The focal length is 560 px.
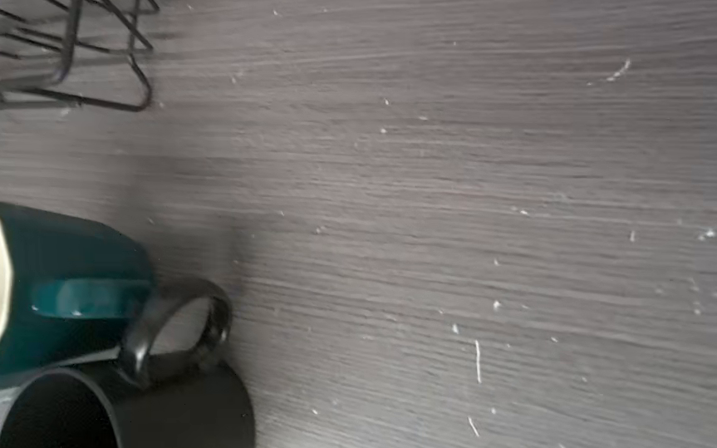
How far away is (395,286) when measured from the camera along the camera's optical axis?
28.6 cm

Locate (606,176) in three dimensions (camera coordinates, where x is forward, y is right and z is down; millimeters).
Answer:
(255, 107, -21)

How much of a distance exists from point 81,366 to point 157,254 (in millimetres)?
111

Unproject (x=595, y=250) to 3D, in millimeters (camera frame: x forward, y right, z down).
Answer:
(255, 100, 9)

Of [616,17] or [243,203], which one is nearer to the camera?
[616,17]

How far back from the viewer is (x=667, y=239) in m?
0.245

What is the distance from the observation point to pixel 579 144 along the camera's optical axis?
260mm

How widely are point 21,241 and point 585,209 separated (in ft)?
0.822

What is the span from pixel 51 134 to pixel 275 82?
0.184 metres

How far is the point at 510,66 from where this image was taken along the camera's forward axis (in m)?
0.274

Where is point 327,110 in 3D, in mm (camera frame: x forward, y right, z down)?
(307, -19, -60)

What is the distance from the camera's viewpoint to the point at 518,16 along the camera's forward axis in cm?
27.5

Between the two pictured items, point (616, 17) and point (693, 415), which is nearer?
point (693, 415)

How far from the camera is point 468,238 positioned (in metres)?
0.274

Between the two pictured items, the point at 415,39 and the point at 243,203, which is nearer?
the point at 415,39

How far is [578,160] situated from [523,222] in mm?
35

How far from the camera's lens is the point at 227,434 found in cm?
27.7

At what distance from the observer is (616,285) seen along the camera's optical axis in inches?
9.86

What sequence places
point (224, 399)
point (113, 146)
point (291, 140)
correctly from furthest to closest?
point (113, 146), point (291, 140), point (224, 399)

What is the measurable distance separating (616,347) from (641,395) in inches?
0.72

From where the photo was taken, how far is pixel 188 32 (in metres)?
0.348

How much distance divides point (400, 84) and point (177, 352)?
0.548 ft

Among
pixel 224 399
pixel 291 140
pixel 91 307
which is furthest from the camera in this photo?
pixel 291 140
